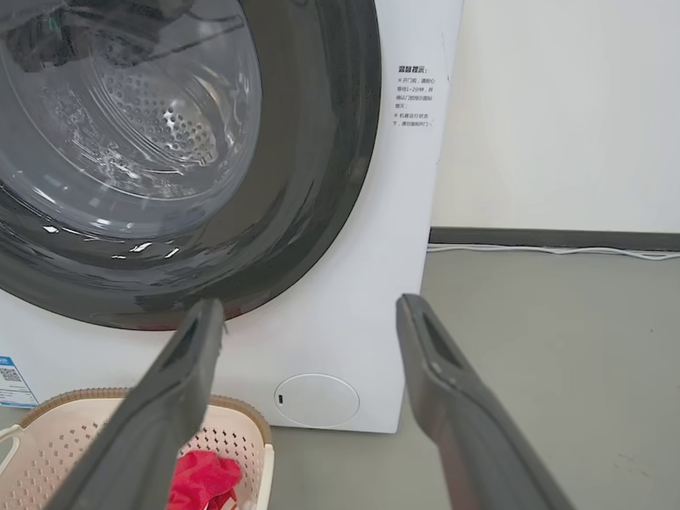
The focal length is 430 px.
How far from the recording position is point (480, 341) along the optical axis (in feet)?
2.489

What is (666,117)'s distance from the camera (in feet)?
2.561

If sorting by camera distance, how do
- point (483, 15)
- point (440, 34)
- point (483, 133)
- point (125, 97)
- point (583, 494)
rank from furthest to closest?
point (483, 133) → point (483, 15) → point (583, 494) → point (125, 97) → point (440, 34)

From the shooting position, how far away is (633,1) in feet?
2.206

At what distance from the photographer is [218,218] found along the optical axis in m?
0.403

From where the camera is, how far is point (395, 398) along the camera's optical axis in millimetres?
549

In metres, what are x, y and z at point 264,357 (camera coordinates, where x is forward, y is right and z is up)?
(0.520, -0.092, -0.126)

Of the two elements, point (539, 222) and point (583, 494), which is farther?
point (539, 222)

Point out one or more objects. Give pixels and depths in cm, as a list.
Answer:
- basket (41, 456): 47.4 cm

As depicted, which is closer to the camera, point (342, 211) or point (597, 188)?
point (342, 211)

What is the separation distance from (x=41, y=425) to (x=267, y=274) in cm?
33.0

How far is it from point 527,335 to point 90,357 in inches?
27.06

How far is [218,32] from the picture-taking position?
0.349 metres

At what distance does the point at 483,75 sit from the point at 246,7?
1.844 ft

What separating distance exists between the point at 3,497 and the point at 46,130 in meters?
0.393

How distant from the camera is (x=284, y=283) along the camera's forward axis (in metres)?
0.434

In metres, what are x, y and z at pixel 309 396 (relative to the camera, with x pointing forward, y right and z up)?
(0.558, -0.040, -0.183)

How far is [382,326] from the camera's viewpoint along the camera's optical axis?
481 mm
